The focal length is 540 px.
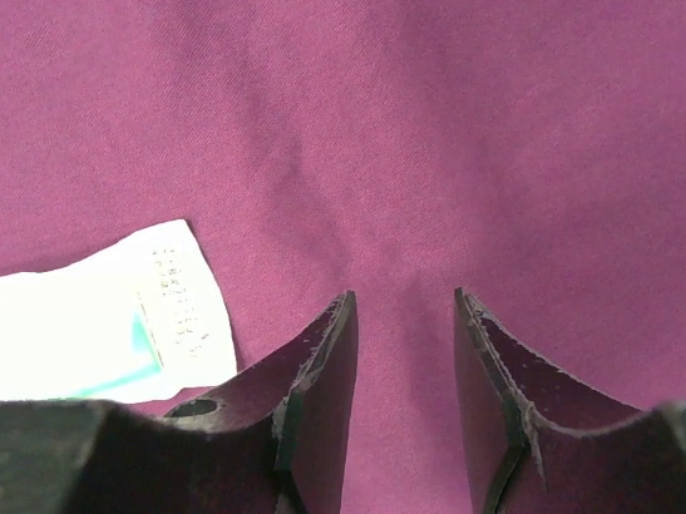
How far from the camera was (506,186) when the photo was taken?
170 mm

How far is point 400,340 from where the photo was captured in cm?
18.9

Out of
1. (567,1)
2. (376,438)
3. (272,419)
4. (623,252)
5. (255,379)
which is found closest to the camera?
(272,419)

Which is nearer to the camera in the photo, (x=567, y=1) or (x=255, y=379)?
(x=255, y=379)

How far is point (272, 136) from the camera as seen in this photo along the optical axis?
0.566ft

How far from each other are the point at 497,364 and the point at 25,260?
166 millimetres

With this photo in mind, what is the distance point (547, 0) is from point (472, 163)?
5.3 cm

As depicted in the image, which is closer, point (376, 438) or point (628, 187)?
point (628, 187)

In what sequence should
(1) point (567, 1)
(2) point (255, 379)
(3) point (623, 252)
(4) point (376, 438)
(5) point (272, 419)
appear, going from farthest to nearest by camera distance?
(4) point (376, 438)
(3) point (623, 252)
(1) point (567, 1)
(2) point (255, 379)
(5) point (272, 419)

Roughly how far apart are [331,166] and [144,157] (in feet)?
0.193

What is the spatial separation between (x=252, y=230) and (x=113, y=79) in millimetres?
61

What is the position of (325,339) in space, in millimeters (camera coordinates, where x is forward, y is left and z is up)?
(108, 3, -16)

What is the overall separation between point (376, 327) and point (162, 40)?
4.43 inches

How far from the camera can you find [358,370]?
19.4cm

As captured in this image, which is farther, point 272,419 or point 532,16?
point 532,16

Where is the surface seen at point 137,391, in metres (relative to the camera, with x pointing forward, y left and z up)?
(0.202, 0.071, -0.047)

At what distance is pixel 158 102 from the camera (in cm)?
17.3

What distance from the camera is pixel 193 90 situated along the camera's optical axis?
0.171 m

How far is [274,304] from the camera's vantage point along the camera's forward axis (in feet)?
0.621

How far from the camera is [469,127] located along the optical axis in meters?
0.166

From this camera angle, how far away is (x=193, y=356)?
196 mm

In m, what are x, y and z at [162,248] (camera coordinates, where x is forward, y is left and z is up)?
(0.186, 0.058, 0.003)

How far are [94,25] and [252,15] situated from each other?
0.154 feet
